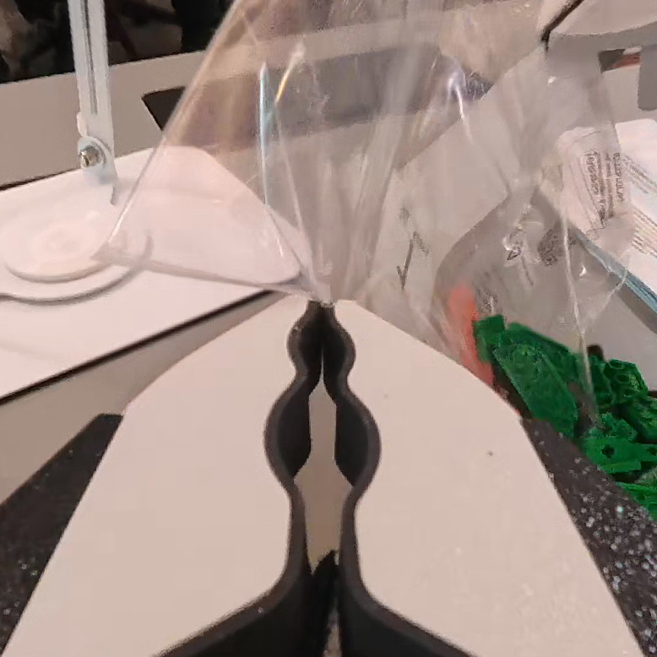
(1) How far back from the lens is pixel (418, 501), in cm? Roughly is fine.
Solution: 8 cm
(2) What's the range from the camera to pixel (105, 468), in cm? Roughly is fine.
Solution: 9 cm
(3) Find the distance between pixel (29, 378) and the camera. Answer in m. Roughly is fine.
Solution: 0.30 m
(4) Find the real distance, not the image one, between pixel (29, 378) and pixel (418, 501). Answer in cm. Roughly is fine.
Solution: 26 cm
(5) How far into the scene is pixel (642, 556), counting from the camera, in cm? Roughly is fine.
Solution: 8 cm
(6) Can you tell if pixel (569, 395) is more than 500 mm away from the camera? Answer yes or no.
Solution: no
